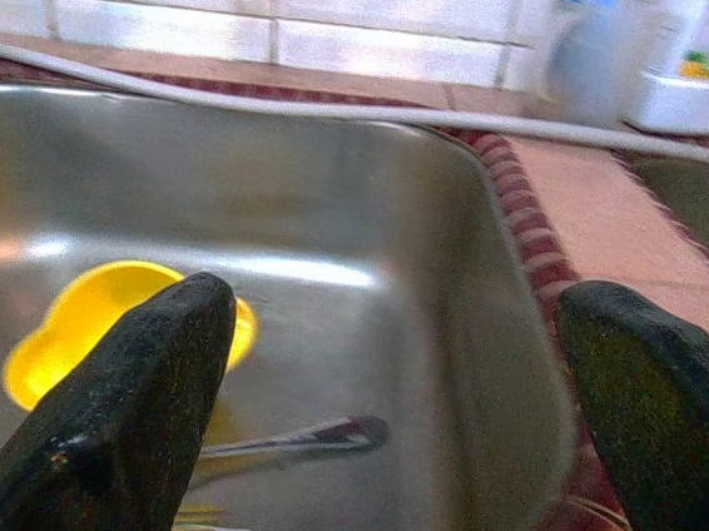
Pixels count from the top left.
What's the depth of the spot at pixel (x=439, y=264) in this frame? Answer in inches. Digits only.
14.2

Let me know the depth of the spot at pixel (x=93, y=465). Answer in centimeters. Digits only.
5.5

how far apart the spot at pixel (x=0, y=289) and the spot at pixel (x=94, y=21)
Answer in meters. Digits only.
0.230

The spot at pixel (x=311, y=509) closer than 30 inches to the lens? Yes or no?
yes

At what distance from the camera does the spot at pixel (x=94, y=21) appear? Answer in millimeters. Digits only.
410

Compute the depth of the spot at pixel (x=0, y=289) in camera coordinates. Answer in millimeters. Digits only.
376

